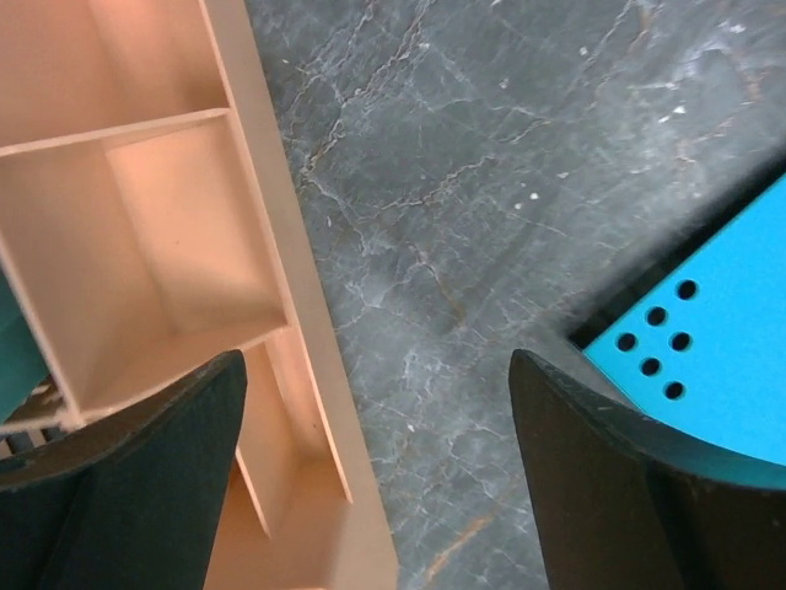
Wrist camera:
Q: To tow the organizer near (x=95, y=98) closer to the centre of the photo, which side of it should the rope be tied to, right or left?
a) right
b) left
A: a
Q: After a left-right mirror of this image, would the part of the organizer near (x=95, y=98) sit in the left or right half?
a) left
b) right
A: b
